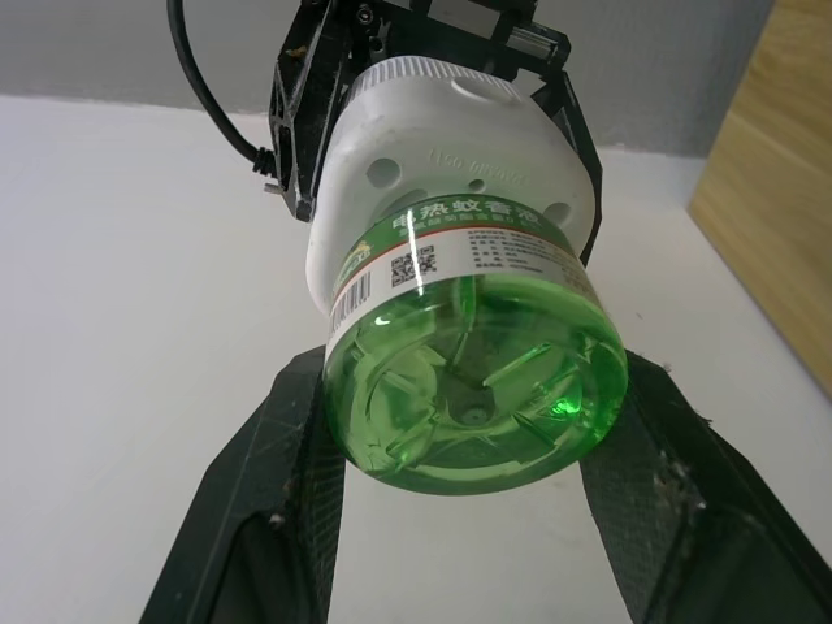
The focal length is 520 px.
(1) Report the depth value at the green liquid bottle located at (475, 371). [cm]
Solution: The depth is 7.0 cm.
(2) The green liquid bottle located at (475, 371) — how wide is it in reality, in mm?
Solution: roughly 40 mm
